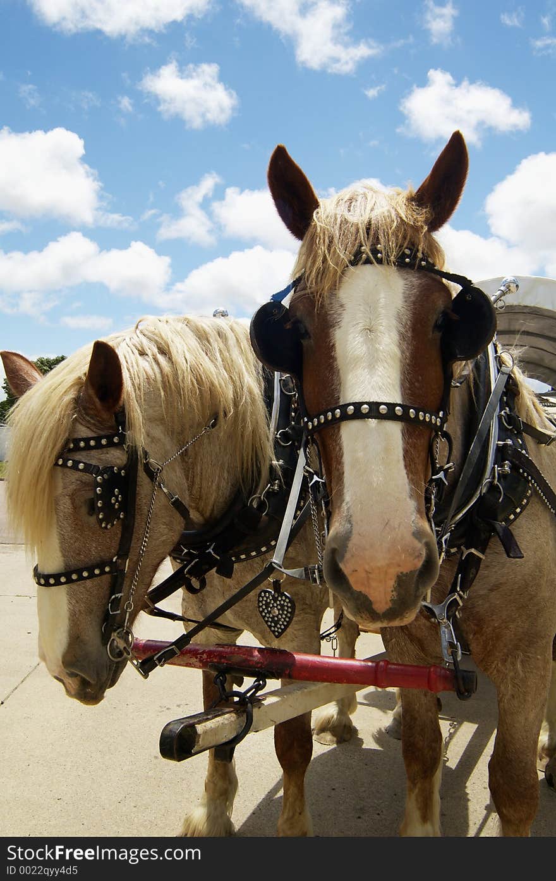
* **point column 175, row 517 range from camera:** 1.40 m
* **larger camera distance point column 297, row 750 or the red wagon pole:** point column 297, row 750
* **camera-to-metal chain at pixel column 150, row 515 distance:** 1.35 m
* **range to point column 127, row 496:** 1.31 m
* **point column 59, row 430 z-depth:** 1.29 m
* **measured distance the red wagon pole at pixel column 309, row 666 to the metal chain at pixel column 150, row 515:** 0.38 m
